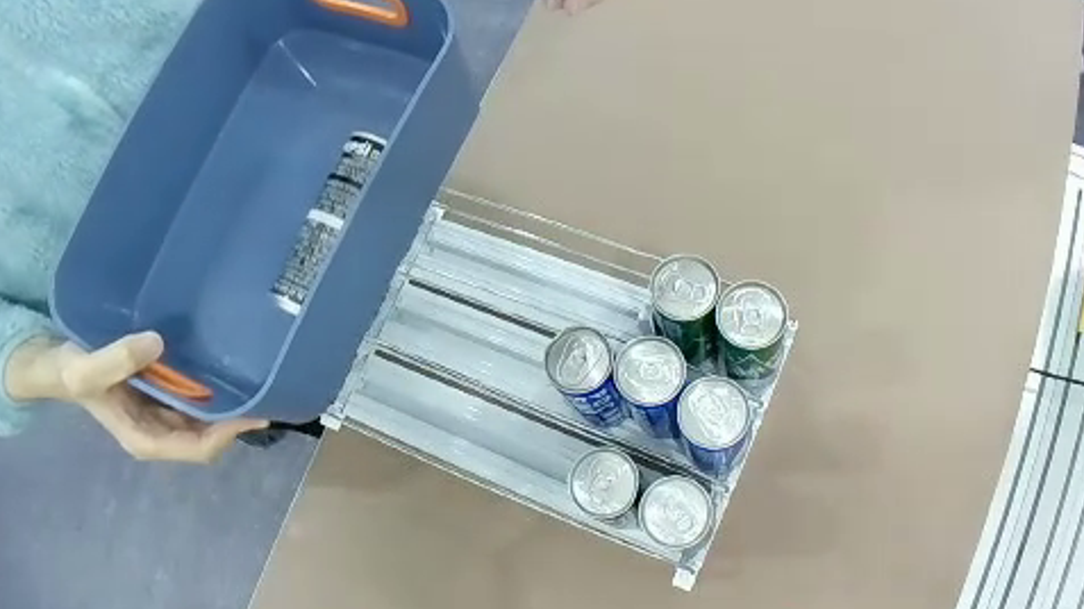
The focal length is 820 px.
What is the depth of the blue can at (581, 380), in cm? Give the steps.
True size ≈ 4.1 cm
Opposite edges: (558, 386), (613, 372)
Size in pixels = sqrt((613 - 558)^2 + (386 - 372)^2) = 57 px
Distance = focal length * true size / size in pixels = 820 * 4.1 / 57 = 59.0 cm
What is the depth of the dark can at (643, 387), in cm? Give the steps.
True size ≈ 4.4 cm
Opposite edges: (619, 387), (682, 387)
Size in pixels = 682 - 619 = 63 px
Distance = focal length * true size / size in pixels = 820 * 4.4 / 63 = 57.3 cm
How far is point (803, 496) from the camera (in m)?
0.665
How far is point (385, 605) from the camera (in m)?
0.727
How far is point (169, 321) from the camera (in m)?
0.583
